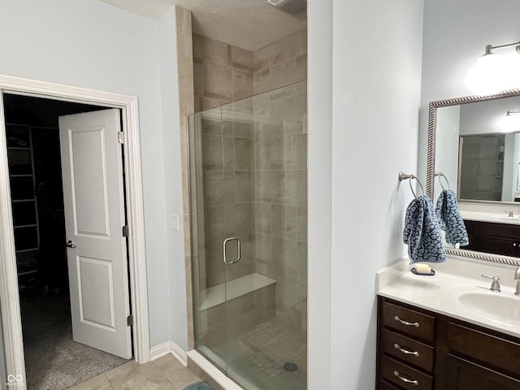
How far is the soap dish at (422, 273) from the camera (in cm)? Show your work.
Edges: (410, 270), (435, 273)
Physical size ≈ 16.5 cm
Size in pixels = √((435 - 410)² + (273 - 270)²) = 25 px
Focal length ≈ 280 px
Distance = focal length × physical size / size in pixels = 280 × 16.5 / 25 = 184.8 cm
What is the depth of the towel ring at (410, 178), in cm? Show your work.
Edges: (400, 171), (423, 194)
Physical size ≈ 20.8 cm
Size in pixels = √((423 - 400)² + (194 - 171)²) = 33 px
Distance = focal length × physical size / size in pixels = 280 × 20.8 / 33 = 176.5 cm
